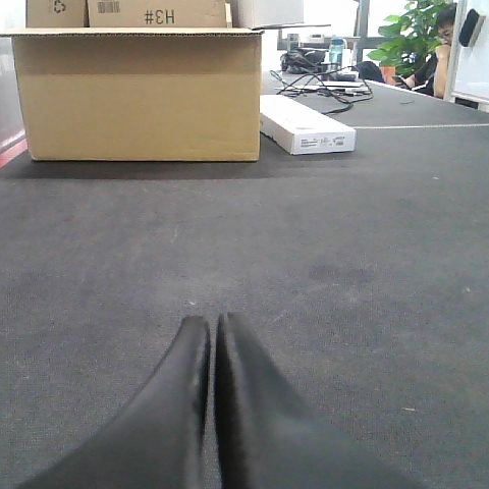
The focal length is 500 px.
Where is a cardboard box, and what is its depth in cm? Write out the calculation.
Pixel: (142, 97)
Edges: (19, 93), (258, 95)
Apparent size = sqrt((258 - 19)^2 + (95 - 93)^2) = 239 px
Physical size: about 44.5 cm
Depth = focal length * physical size / apparent size = 500 * 44.5 / 239 = 93.1 cm
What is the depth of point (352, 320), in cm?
45.9
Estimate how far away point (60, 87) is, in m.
0.937
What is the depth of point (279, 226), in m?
0.676
